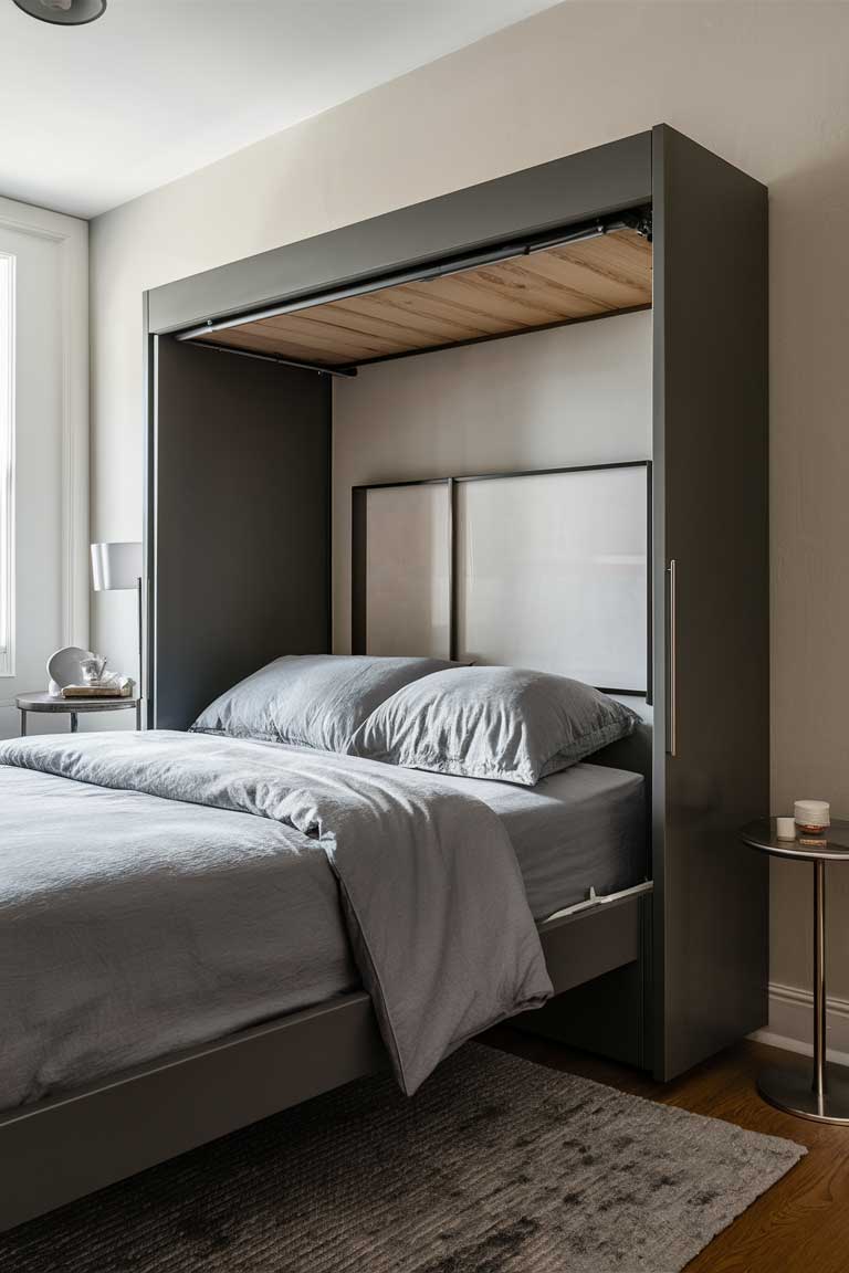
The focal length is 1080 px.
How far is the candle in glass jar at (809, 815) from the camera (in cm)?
234.4
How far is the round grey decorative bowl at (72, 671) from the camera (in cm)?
421.1
